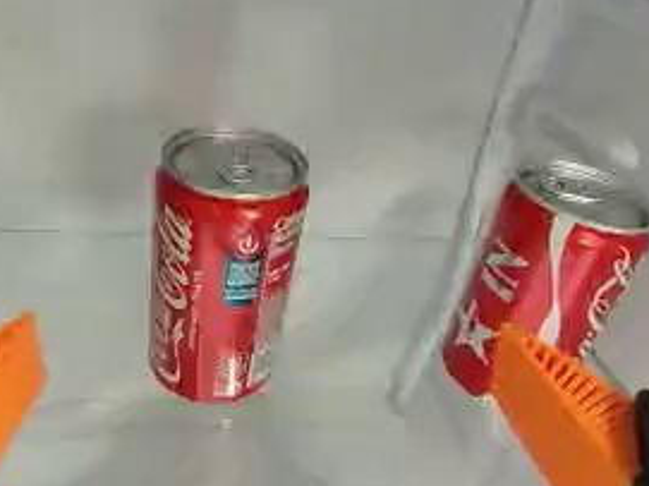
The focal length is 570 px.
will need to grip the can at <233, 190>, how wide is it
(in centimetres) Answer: 5.1
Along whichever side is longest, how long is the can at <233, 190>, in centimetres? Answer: 10.9
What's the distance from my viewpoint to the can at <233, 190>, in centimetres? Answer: 19.1
